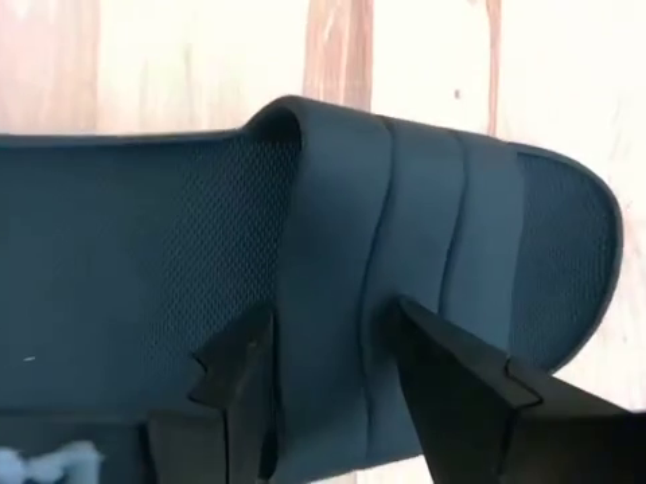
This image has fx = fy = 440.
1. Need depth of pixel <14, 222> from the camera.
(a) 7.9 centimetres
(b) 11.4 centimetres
b
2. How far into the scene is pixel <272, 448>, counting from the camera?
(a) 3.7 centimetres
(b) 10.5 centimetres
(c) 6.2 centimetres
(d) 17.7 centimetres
b
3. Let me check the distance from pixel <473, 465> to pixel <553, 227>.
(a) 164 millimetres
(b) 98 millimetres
b
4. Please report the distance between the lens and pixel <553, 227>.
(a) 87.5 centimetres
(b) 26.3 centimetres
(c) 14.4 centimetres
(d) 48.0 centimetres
c
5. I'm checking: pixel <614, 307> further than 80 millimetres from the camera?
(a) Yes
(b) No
a
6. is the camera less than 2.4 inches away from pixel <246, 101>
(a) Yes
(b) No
b
